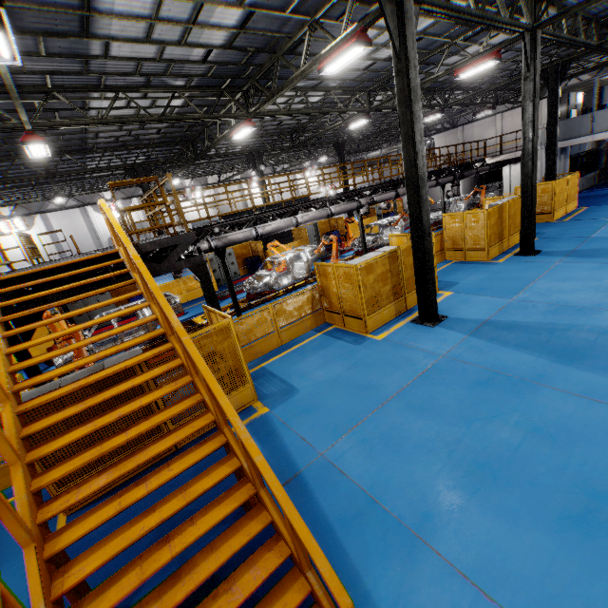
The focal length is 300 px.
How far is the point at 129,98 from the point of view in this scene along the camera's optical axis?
34.3 feet

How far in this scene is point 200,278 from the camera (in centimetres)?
772

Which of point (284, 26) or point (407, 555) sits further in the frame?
point (284, 26)

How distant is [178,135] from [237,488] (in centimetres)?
1904

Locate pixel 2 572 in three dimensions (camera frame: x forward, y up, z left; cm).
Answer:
(471, -416, 468)

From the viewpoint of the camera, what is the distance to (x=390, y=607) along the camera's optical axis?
3.34m

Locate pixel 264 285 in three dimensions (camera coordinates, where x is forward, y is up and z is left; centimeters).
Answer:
(1508, 92, 196)

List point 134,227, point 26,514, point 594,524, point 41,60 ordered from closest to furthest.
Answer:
point 26,514 < point 594,524 < point 41,60 < point 134,227

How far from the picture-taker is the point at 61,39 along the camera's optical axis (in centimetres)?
739

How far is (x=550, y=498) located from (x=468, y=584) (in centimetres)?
166

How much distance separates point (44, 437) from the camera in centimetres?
512

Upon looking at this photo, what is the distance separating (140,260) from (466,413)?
636cm

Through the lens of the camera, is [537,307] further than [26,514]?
Yes

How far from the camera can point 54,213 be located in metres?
27.0

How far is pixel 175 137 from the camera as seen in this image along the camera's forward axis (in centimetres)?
1734

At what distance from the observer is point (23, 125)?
9.02 m

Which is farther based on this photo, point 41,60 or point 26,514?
point 41,60

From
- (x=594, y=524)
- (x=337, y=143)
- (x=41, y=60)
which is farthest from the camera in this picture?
(x=337, y=143)

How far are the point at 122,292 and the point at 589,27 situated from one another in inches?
1070

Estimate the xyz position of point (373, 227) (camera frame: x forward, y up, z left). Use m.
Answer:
(28.31, 7.12, -6.50)

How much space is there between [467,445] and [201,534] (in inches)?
165

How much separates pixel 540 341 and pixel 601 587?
5.25 m

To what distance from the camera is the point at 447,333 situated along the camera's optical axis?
8.48 meters
